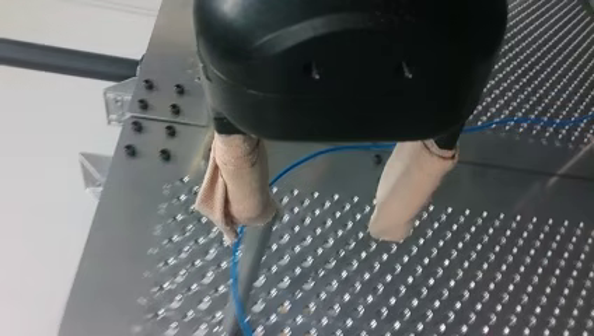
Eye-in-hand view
Which is further off, the thin upright post at pixel (251, 269) or the surface at (160, 196)?
A. the surface at (160, 196)
B. the thin upright post at pixel (251, 269)
Answer:
A
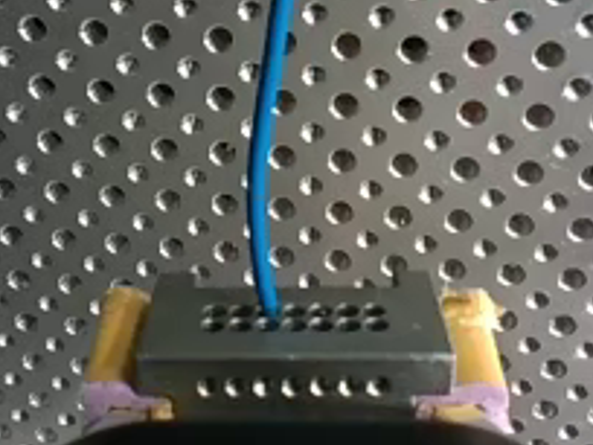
Which is further off, the grey connector at pixel (292, 362) or the surface at (469, 126)?
A. the grey connector at pixel (292, 362)
B. the surface at (469, 126)
Answer:
B
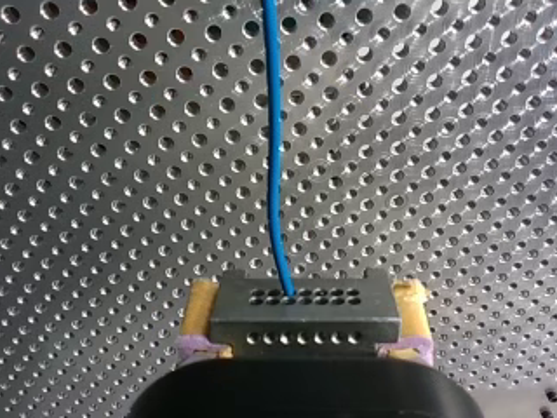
Which is further off, the surface at (185, 281) or the surface at (209, 321)?
A. the surface at (185, 281)
B. the surface at (209, 321)
Answer:
A
